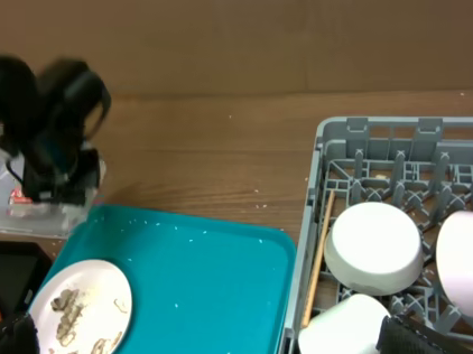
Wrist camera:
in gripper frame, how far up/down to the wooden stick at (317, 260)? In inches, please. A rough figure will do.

8 down

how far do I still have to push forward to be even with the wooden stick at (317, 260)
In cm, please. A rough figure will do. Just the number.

33

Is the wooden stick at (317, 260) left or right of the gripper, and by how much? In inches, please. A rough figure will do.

6 to the right

